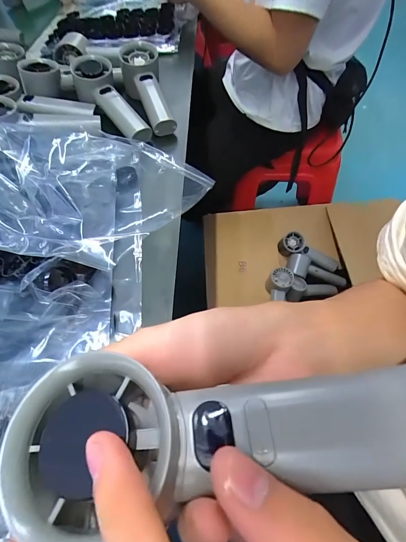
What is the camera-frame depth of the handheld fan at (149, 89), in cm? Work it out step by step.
Edge pixels: (133, 41), (158, 136)
Physical span parallel to the image plane: about 14.5 cm
Span in the image = sqrt((158 - 133)^2 + (136 - 41)^2) = 98 px
Focal length: about 310 px
Depth = focal length * physical span / span in the image = 310 * 14.5 / 98 = 45.9 cm
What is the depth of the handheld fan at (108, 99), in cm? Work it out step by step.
Edge pixels: (85, 55), (138, 140)
Physical span parallel to the image plane: about 14.1 cm
Span in the image = sqrt((138 - 85)^2 + (140 - 55)^2) = 100 px
Depth = focal length * physical span / span in the image = 310 * 14.1 / 100 = 43.7 cm
